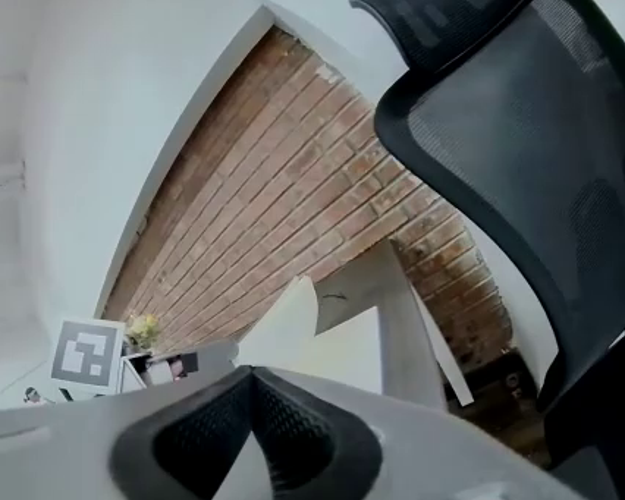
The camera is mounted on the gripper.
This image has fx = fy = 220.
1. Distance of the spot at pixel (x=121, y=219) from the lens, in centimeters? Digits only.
69
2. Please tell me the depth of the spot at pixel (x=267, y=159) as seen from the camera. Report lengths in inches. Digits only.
26
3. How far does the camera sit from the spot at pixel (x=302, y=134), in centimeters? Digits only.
61
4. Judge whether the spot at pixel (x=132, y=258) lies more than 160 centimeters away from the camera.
No
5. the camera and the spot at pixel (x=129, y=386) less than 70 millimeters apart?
No
